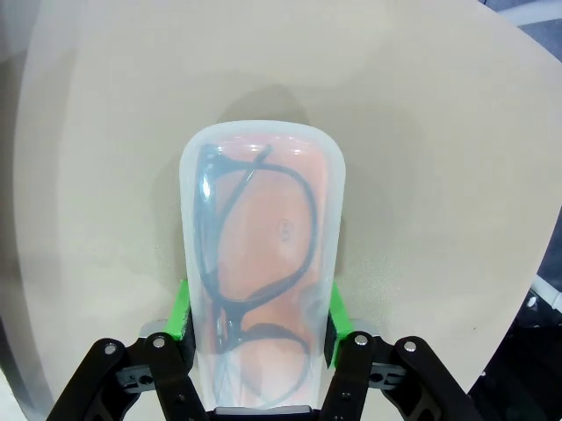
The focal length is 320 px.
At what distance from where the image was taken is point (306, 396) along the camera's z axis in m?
0.135

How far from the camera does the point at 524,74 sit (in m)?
0.126

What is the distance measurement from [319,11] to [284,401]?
0.177m

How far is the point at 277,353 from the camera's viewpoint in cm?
12.5

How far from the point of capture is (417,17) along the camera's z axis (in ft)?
0.383

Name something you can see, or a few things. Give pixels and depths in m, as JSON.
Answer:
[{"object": "pale pink case", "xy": [260, 255], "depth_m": 0.112}]

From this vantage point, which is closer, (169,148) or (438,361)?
(438,361)

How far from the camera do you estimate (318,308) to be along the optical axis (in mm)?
119

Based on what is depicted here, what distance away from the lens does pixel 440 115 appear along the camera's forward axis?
0.132 meters

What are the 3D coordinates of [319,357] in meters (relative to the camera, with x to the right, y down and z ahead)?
(0.016, 0.061, 0.129)

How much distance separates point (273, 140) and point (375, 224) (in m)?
0.071

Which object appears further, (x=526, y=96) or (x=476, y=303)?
(x=476, y=303)

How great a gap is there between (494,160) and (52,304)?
0.267m

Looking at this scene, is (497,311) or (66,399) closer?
(66,399)

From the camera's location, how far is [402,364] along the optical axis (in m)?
0.091

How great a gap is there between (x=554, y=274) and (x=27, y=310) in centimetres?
203.3

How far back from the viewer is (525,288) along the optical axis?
0.171 m

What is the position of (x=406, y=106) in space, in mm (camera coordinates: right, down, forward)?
(56, -50, 130)
